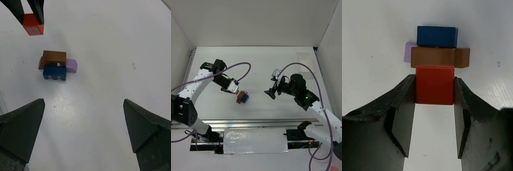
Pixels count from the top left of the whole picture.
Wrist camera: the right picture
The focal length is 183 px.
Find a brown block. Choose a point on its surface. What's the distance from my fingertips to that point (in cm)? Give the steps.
Where the fingertips would meet: at (434, 81), depth ≈ 14.9 cm
Brown block: at (435, 57), depth ≈ 24.9 cm
Forward = object depth - fingertip depth = 24.9 - 14.9 = 10.0 cm
Right of the fingertips ≈ -0.3 cm
Down from the fingertips ≈ -2.2 cm
Straight-line distance = √(forward² + right² + down²) = √(10.0² + (-0.3)² + (-2.2)²) = 10.2 cm
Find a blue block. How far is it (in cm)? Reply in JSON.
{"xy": [436, 35], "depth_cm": 27.2}
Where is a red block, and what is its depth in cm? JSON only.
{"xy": [434, 84], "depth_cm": 14.0}
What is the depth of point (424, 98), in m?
0.141
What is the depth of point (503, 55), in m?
0.281
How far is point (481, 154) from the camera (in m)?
0.059
